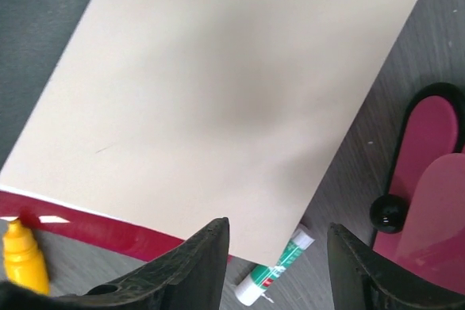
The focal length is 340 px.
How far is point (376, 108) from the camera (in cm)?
25.8
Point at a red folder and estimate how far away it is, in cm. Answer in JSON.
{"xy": [102, 227], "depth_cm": 23.4}
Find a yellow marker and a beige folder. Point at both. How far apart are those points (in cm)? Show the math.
Yellow marker: pixel (24, 255), depth ≈ 21.6 cm
Beige folder: pixel (205, 116), depth ≈ 20.6 cm
Difference in the image plane ≈ 14.6 cm
Depth difference = 21.6 - 20.6 = 1.0 cm
Total distance = √(difference in the image plane² + depth difference²) = √(14.6² + 1.0²) = 14.6 cm
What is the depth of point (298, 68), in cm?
20.0
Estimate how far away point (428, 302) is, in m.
0.07
